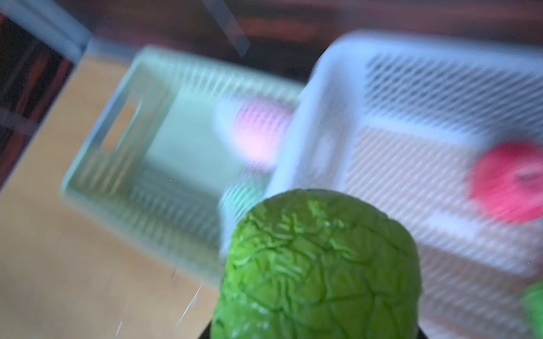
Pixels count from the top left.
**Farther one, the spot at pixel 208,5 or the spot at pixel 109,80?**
The spot at pixel 109,80.

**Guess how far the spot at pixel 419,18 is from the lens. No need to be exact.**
222 millimeters.

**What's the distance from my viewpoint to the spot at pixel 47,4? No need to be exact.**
539 millimeters.

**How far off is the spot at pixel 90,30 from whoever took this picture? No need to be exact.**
564 millimeters.

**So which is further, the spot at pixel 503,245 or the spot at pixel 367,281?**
The spot at pixel 503,245.

